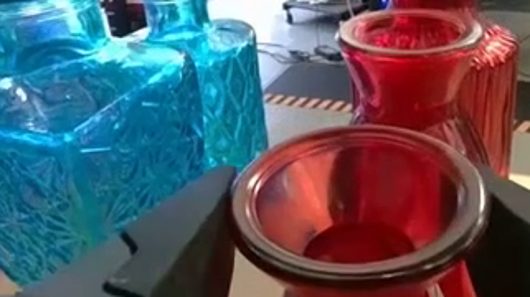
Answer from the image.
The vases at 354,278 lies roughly 3.6cm from the fingertips.
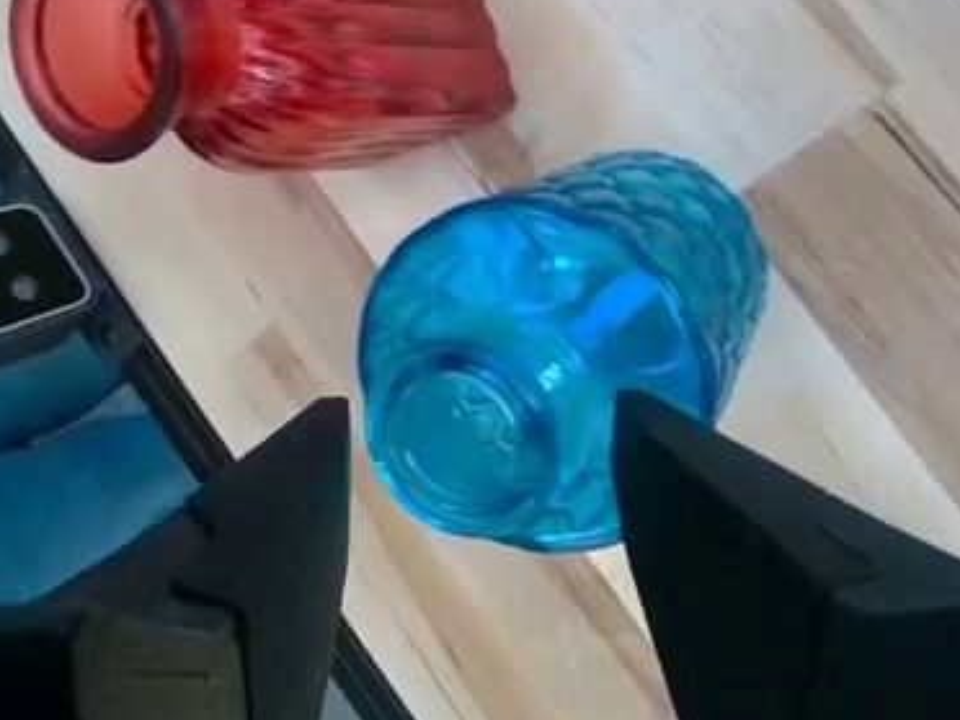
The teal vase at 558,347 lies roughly 2.0cm from the fingertips.
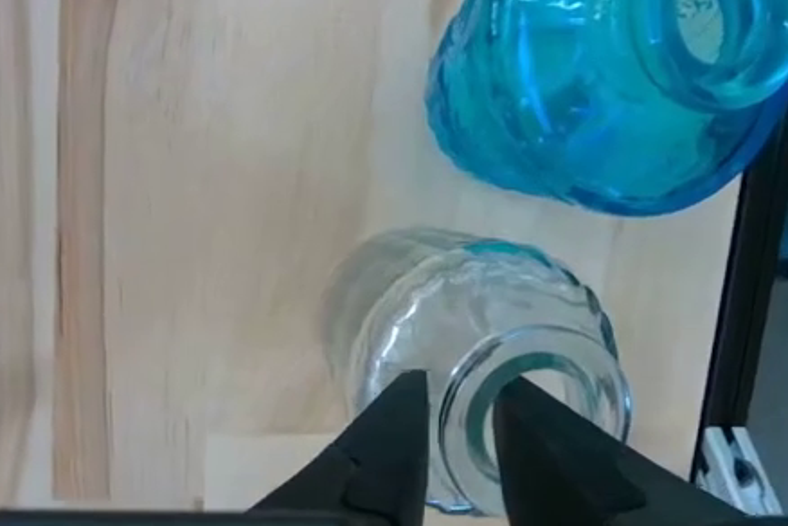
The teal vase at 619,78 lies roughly 6.5cm from the fingertips.
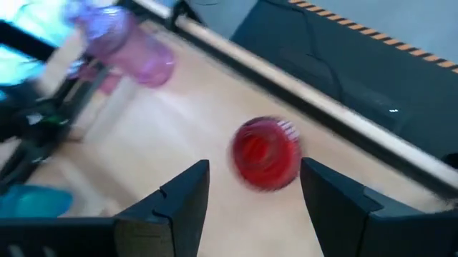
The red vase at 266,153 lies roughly 6.7cm from the fingertips.
